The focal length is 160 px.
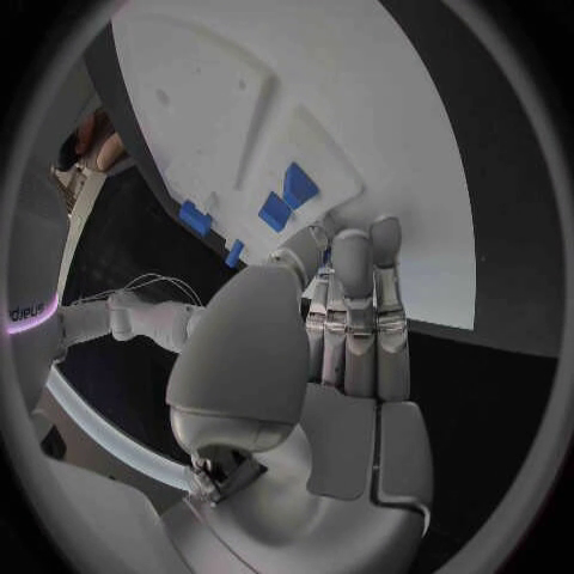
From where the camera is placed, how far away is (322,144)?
68 mm

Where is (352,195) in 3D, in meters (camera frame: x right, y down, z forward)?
(0.036, -0.042, 0.084)

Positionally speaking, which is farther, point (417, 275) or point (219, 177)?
point (219, 177)

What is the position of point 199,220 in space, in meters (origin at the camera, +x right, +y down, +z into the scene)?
(-0.165, -0.097, 0.259)

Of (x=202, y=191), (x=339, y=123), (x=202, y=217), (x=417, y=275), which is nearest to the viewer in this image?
(x=339, y=123)

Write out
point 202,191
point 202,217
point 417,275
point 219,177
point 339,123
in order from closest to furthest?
point 339,123
point 417,275
point 219,177
point 202,191
point 202,217

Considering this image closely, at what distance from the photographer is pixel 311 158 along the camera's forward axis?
78mm

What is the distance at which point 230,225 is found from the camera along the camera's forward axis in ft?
0.825

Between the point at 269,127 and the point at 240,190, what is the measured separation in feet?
0.274

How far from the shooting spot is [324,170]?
3.15 inches

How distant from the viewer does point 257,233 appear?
0.709 ft

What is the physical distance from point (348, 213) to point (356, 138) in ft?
0.156

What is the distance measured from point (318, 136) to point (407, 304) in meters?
0.156

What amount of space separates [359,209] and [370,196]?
0.043 ft

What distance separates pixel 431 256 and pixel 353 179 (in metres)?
0.071

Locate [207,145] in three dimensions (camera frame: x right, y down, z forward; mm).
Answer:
(-68, -93, 104)

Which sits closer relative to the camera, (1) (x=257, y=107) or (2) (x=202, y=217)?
(1) (x=257, y=107)

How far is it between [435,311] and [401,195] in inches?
4.66

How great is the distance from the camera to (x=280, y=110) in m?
0.066

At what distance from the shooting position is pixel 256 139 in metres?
0.089

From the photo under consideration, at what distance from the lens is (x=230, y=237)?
301 mm

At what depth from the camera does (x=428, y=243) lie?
0.270 ft
